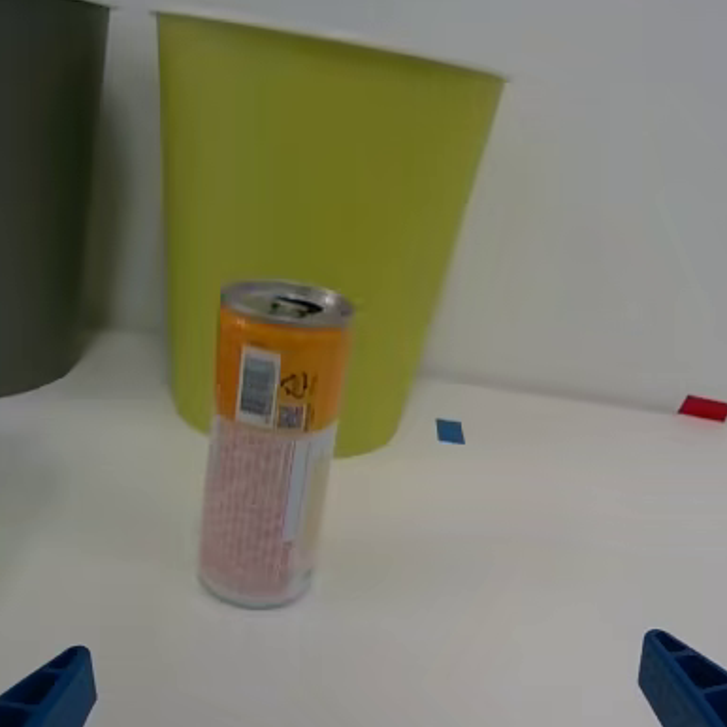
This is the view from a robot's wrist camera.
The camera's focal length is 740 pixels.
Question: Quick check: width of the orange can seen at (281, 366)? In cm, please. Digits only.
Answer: 4.8

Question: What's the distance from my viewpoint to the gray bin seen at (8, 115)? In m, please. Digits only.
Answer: 0.383

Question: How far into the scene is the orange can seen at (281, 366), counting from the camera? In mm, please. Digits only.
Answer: 269

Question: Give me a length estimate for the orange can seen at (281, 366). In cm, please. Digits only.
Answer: 13.8

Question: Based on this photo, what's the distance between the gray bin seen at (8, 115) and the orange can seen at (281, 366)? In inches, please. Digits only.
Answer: 9.5

